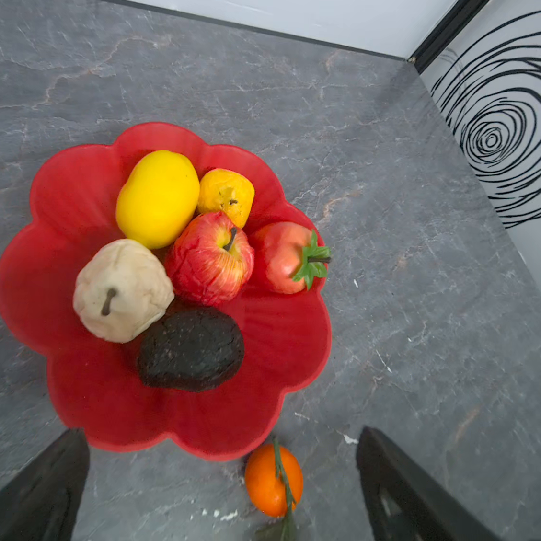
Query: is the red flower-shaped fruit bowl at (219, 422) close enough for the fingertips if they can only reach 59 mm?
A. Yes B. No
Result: B
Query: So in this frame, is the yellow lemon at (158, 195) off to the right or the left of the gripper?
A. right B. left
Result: B
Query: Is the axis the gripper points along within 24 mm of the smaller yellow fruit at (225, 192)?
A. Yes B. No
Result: A
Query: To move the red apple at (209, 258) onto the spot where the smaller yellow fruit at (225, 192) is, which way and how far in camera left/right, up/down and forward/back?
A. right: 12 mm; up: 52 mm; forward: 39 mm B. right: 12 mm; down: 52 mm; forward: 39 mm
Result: A
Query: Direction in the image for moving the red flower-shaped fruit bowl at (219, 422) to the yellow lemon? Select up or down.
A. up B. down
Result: A
